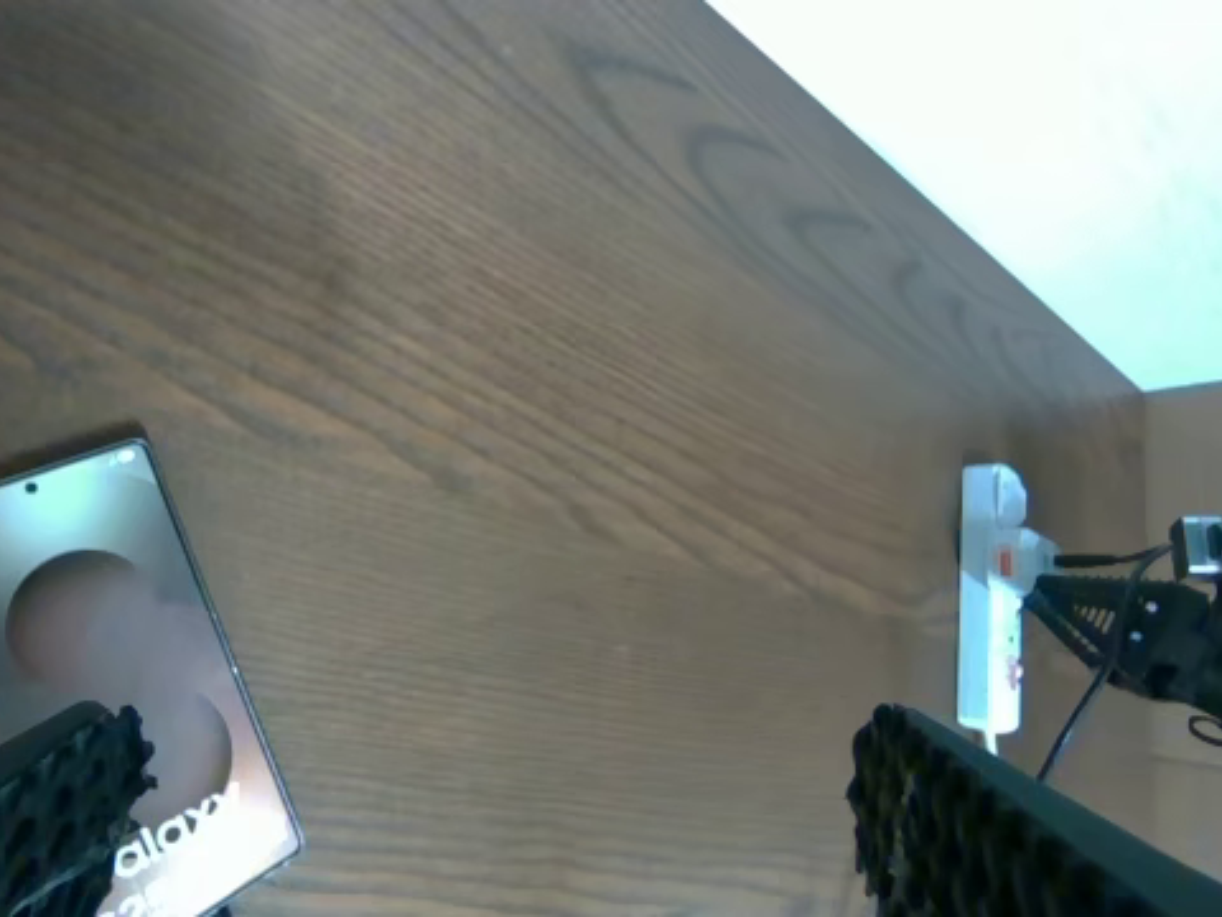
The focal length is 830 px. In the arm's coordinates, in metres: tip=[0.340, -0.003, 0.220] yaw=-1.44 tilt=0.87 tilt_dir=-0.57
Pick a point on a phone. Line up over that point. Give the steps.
Phone: at (49, 561)
Going straight down, the gripper lands at: (80, 646)
Offset right in the image ≈ -0.012 m
Offset up in the image ≈ 0.028 m
Image right, in the arm's axes = (cos(yaw), sin(yaw)) = (cos(-1.44), sin(-1.44)) = (0.130, -0.991)
Image up, in the arm's axes = (-sin(yaw), cos(yaw)) = (0.991, 0.130)
Move = offset right × image right + offset up × image up = -0.012 × (0.130, -0.991) + 0.028 × (0.991, 0.130) = (0.026, 0.016) m
Target = tip + move = (0.340, -0.003) + (0.026, 0.016) = (0.366, 0.013) m
Length of the move = √(0.026² + 0.016²) = 0.031 m
Already lined up (within 0.02 m)? 0.031 ≥ 0.02, so no
